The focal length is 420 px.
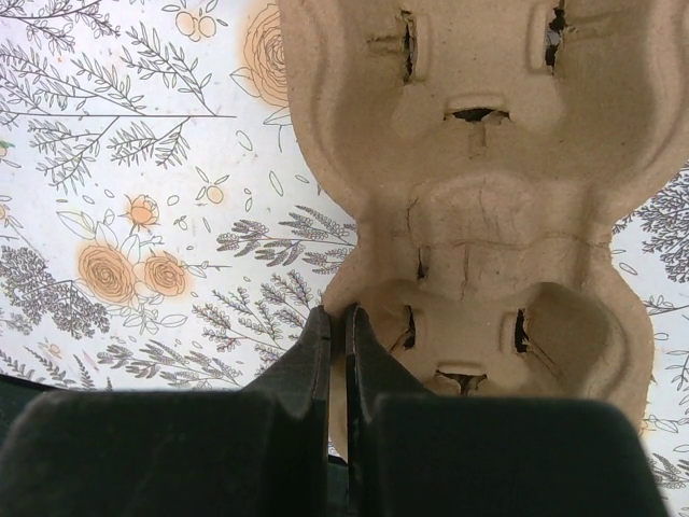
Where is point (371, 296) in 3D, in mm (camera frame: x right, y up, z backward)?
(9, -11, -138)

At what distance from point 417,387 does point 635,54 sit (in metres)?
0.103

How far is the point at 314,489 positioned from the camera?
0.216ft

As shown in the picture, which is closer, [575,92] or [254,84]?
[575,92]

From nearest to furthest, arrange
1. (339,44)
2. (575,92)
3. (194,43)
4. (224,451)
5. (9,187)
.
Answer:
(224,451)
(339,44)
(575,92)
(194,43)
(9,187)

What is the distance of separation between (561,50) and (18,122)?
0.261 metres

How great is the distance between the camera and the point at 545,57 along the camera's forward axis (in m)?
0.133

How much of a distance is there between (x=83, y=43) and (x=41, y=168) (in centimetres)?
7.8

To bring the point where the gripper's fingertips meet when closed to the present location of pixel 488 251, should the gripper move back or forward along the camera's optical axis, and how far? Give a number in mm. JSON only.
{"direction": "back", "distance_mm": 23}

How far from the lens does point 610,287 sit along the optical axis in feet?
0.414

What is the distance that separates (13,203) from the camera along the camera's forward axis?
9.83 inches

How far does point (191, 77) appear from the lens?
19.3cm

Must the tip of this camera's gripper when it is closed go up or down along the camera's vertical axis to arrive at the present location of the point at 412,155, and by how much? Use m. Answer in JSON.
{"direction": "up", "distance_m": 0.053}

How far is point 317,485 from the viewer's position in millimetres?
62

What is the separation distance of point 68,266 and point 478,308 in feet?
0.805

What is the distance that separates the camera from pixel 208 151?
206 mm

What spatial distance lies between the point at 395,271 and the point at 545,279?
4.7cm

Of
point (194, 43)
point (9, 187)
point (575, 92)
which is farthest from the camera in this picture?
point (9, 187)

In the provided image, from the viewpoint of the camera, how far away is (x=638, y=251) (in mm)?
179

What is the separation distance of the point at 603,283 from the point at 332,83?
9.9cm

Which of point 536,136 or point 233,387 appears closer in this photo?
point 536,136

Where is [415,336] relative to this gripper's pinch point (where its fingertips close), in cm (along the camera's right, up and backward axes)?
(2.8, -0.9, -1.3)

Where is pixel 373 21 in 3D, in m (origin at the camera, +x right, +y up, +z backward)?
(0.008, 0.068, -0.118)

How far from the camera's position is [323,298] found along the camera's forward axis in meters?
0.139

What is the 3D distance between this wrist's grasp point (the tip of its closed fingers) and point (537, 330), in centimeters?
7.5

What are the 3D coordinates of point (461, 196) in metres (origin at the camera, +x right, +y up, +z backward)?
(0.033, 0.019, -0.119)

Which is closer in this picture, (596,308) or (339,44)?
(339,44)
